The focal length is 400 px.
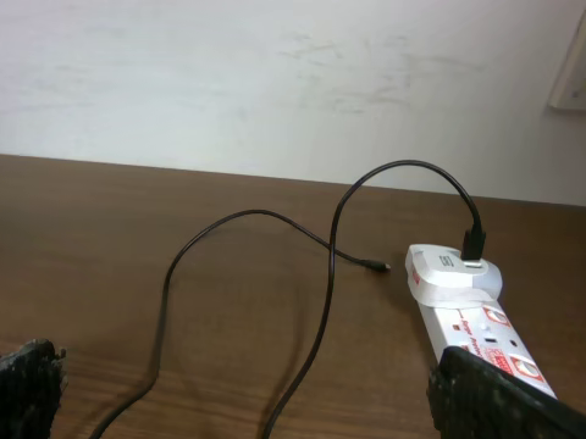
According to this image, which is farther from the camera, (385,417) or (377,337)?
(377,337)

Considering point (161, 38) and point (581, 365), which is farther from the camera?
point (161, 38)

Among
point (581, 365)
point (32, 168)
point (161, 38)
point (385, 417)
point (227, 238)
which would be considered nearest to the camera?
point (385, 417)

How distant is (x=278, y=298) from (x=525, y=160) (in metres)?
0.448

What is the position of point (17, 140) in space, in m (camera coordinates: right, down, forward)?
(-0.453, -0.130, 0.605)

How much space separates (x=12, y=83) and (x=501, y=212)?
754 mm

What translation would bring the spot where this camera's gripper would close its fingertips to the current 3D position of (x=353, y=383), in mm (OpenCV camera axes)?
(55, 89, 211)

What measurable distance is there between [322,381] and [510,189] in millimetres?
480

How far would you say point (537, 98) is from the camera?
56.7 centimetres

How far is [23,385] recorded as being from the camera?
0.075 meters

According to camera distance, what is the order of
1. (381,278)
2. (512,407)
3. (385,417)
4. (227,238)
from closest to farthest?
1. (512,407)
2. (385,417)
3. (381,278)
4. (227,238)

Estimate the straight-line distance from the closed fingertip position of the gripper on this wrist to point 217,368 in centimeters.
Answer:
22.6

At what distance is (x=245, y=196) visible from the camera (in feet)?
1.854

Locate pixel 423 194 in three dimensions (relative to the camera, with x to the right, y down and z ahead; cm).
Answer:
(19.6, -3.8, 62.9)

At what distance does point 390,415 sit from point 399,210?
0.335m

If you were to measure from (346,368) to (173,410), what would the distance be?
0.440ft

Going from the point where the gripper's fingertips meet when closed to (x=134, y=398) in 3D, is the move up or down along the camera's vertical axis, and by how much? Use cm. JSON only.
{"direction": "down", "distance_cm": 9.2}

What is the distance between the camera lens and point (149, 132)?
59.9 centimetres

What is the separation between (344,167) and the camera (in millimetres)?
624

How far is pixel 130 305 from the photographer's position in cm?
34.8

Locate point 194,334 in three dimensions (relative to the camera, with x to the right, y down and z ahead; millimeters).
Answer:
(-83, 97, 327)

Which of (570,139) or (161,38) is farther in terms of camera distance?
(570,139)

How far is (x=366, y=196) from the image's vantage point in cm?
60.5

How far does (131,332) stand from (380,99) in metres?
0.447

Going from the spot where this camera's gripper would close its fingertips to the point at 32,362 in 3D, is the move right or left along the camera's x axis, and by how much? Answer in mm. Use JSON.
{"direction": "left", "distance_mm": 44}

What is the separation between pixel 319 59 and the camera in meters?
0.549

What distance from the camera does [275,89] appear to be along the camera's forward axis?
569 mm
